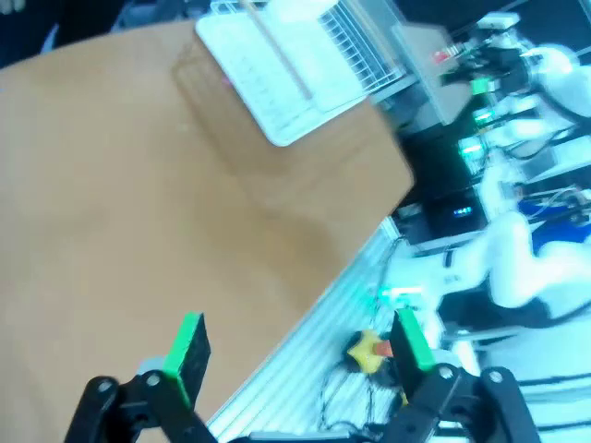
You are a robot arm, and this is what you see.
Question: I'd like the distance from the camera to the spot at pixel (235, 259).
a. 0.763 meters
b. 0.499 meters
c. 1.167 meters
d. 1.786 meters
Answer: b

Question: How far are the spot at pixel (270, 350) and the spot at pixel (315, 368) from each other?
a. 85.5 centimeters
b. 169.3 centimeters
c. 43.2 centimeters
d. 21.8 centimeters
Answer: d

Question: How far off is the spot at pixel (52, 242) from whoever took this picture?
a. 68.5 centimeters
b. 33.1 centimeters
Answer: b

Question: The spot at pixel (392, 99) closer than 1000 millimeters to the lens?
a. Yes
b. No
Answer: b

